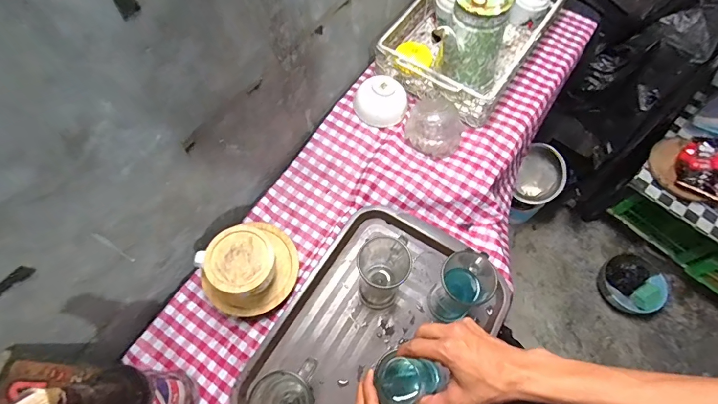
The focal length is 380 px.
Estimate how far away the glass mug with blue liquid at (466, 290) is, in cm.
59.0
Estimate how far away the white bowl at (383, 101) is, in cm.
74.9
